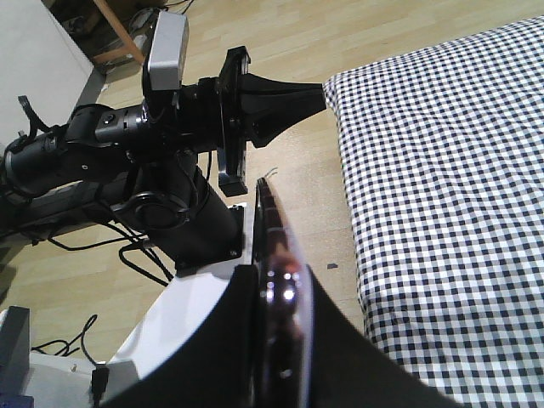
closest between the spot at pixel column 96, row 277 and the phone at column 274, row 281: phone at column 274, row 281
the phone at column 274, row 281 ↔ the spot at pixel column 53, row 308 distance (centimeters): 185.4
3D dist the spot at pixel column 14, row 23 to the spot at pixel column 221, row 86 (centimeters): 231.6
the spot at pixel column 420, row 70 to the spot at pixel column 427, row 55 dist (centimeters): 5.8
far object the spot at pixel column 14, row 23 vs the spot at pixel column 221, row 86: spot at pixel column 14, row 23
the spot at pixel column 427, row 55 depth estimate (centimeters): 106.9
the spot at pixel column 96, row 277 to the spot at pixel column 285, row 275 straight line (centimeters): 177.1
